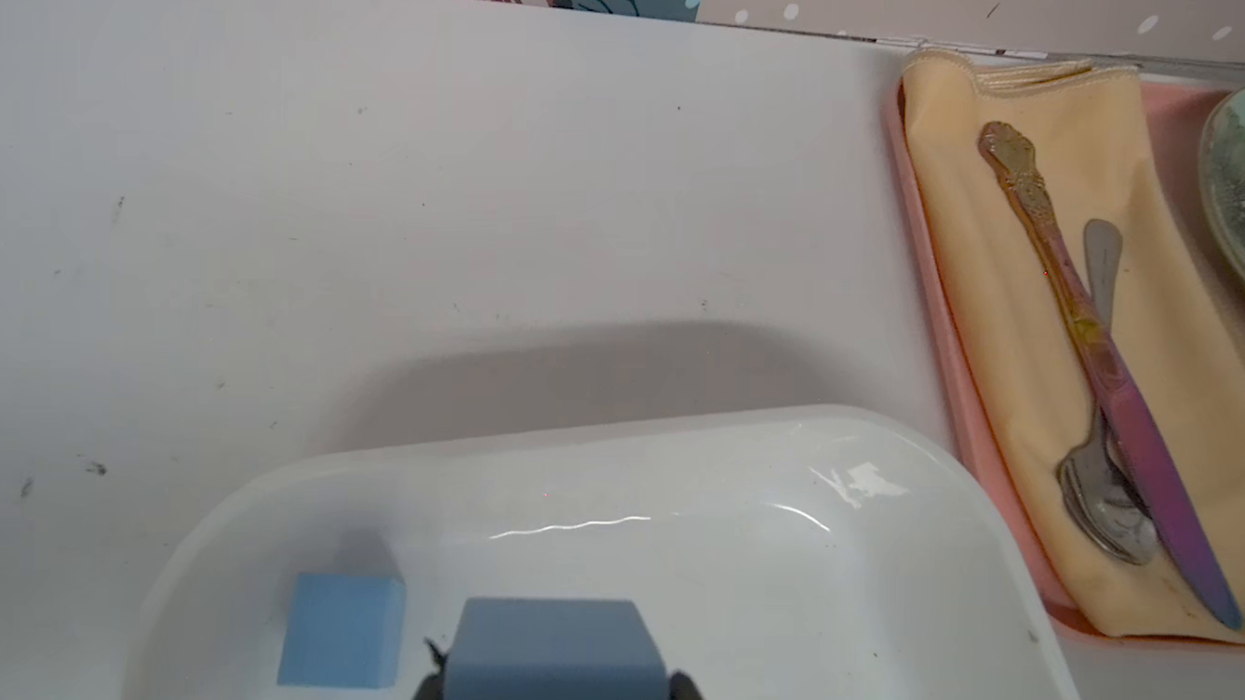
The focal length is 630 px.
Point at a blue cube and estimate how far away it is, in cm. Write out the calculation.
Position in the image: (342, 641)
Endpoints: (288, 629), (400, 633)
Span in the image = sqrt((400 - 288)^2 + (633 - 629)^2) = 112 px
True span ≈ 3.4 cm
Distance from the camera = focal length * true span / span in the image = 630 * 3.4 / 112 = 19.1 cm
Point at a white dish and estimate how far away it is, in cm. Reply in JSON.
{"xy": [808, 548], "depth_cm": 24.0}
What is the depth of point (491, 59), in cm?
33.2
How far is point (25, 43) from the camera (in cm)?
31.2
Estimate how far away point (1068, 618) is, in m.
0.23
